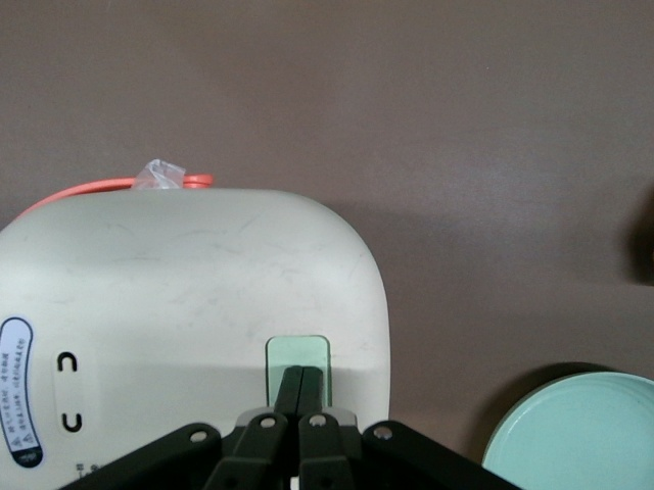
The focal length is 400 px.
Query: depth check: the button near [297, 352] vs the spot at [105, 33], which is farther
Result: the spot at [105, 33]
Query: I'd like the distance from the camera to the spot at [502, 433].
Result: 13.0 inches
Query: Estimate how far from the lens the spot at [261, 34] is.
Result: 12.8 inches
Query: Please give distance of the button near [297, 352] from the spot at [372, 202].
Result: 7.8 inches
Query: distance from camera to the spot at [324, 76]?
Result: 12.9 inches
